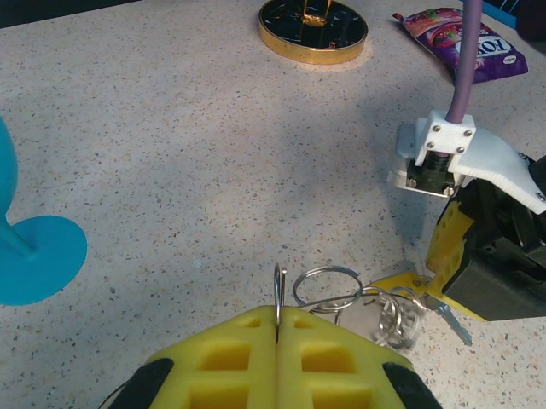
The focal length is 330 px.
Operator: In this picture, the tag at (400, 282) is left of the gripper or right?
Robot: right
Operator: Is the gripper going to be short of the tag at (400, 282) even after moving 20 centimetres in the direction it points?
Robot: no
